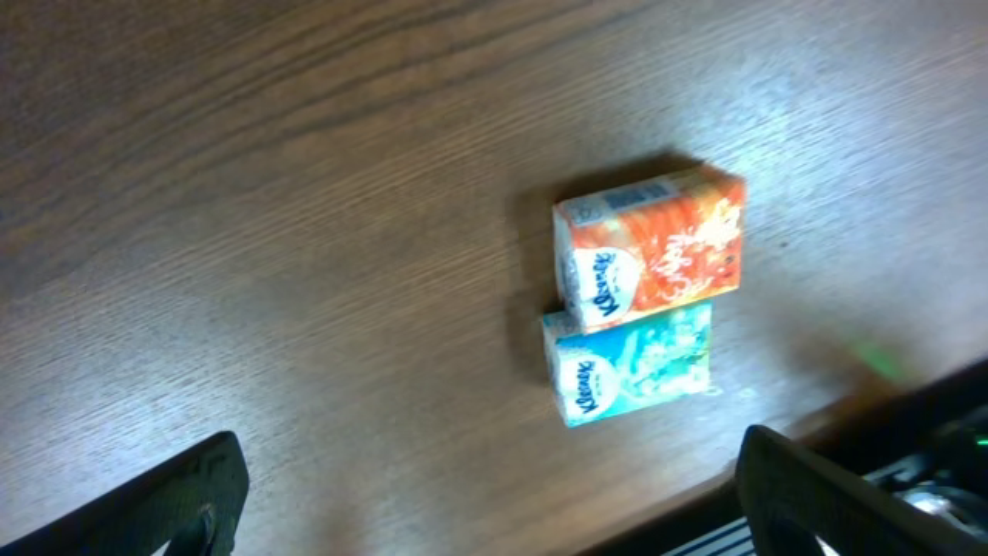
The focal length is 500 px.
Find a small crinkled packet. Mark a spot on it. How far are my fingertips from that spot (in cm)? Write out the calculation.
Where the fingertips would meet: at (490, 456), depth ≈ 9.5 cm
Small crinkled packet: at (625, 368), depth ≈ 22.6 cm
Forward = object depth - fingertip depth = 22.6 - 9.5 = 13.1 cm
Right of the fingertips ≈ 6.0 cm
Down from the fingertips ≈ 0.7 cm
Distance = sqrt(forward^2 + right^2 + down^2) = sqrt(13.1^2 + 6.0^2 + 0.7^2) = 14.4 cm
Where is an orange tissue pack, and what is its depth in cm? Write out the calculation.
Location: (650, 232)
Opposite edges: (556, 272), (741, 224)
Size in pixels = sqrt((741 - 556)^2 + (272 - 224)^2) = 191 px
Physical size ≈ 7.8 cm
Depth = focal length * physical size / size in pixels = 500 * 7.8 / 191 = 20.4 cm
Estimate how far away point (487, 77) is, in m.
0.179
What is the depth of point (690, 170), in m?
0.209
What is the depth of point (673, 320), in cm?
22.1
